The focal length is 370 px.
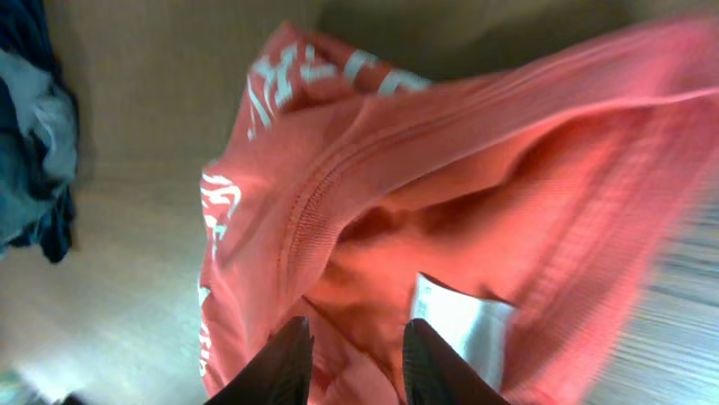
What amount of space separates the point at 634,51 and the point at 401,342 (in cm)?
13.3

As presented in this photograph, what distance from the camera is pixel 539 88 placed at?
0.11m

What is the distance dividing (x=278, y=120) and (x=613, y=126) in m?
0.12

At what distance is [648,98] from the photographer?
10.7 centimetres

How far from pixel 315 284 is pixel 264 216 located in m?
0.04

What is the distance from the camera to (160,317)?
0.34 m

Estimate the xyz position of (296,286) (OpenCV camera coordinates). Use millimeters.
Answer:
(-24, 33, 144)

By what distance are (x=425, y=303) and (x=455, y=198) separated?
4.2 cm

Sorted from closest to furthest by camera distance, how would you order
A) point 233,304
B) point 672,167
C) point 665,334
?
point 672,167, point 665,334, point 233,304

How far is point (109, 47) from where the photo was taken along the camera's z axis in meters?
0.31

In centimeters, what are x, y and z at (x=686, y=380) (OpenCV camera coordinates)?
(12.5, 6.8, 13.7)

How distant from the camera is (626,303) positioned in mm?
137

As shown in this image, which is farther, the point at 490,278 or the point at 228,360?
the point at 228,360

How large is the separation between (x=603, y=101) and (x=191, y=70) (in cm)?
24.8

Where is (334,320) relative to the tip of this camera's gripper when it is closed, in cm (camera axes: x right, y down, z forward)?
(-1.0, 1.9, 7.1)

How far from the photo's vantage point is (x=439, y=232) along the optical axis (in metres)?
0.13

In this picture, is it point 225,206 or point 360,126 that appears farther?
point 225,206

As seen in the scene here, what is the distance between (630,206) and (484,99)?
0.200 ft

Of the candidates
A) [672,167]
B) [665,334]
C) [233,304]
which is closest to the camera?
[672,167]

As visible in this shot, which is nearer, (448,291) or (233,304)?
(448,291)

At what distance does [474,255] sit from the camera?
0.13 metres

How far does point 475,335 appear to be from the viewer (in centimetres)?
13.3

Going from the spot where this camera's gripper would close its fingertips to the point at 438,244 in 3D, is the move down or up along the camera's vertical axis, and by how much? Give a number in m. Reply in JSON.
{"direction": "up", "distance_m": 0.019}

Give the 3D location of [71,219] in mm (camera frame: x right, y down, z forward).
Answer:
(-320, 21, 406)

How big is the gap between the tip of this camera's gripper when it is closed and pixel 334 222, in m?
0.05

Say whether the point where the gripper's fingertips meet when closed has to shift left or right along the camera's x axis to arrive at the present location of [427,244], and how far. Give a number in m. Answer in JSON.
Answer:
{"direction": "right", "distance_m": 0.027}

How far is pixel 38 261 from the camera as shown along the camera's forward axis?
490 millimetres
